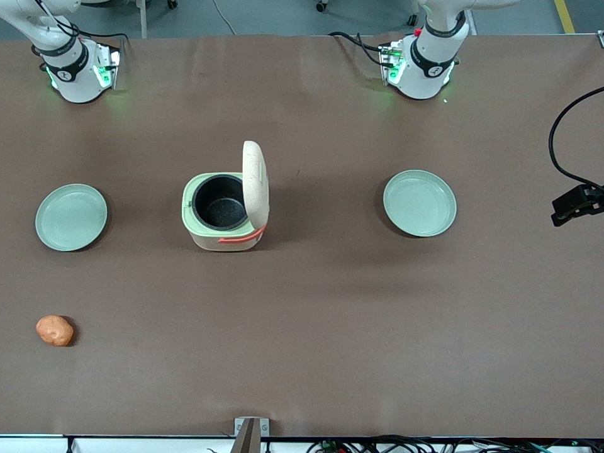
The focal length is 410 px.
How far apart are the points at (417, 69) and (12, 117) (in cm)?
122.4
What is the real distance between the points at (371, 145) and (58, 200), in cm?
91.6
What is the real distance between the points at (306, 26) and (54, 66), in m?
1.71
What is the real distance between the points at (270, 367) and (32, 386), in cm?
57.7
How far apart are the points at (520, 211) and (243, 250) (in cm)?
76.4
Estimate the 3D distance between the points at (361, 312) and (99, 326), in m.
0.67
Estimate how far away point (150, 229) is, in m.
1.14
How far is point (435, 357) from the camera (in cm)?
100.7
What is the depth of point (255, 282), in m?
1.08
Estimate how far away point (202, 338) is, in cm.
103.8
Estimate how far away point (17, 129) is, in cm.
126.4
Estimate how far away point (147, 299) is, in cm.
107.4
